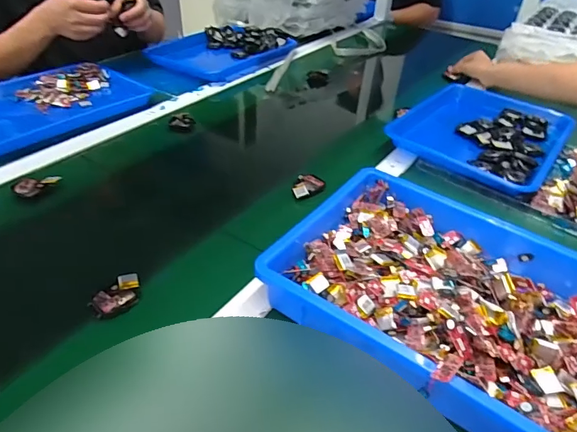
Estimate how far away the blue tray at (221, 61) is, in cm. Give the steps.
Edge pixels: (144, 50), (280, 60)
True span: about 34.6 cm
Span in the image = sqrt((280 - 144)^2 + (60 - 50)^2) = 136 px
Focal length: about 430 px
Distance from the camera = focal length * true span / span in the image = 430 * 34.6 / 136 = 109.4 cm
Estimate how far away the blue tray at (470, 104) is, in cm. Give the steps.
Edge pixels: (393, 119), (545, 179)
True span: about 29.1 cm
Span in the image = sqrt((545 - 393)^2 + (179 - 119)^2) = 163 px
Distance from the camera = focal length * true span / span in the image = 430 * 29.1 / 163 = 76.8 cm
